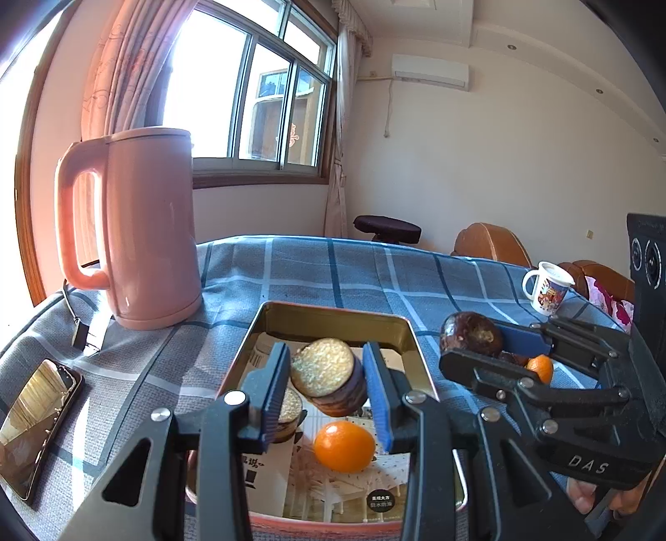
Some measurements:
In camera coordinates, the pink kettle located at (137,225) has a depth of 21.1 centimeters.
In camera coordinates, the dark halved fruit located at (329,381) has a depth of 10.9 centimeters.
In camera coordinates, the spot at pixel (307,198) has a depth of 206.7 centimeters.
In camera coordinates, the open rectangular tin located at (410,333) has a depth of 23.3 centimeters.
In camera coordinates, the blue plaid cloth located at (416,275) has a depth of 42.7 centimeters.
In camera coordinates, the spot at pixel (425,178) has a depth of 220.6 centimeters.
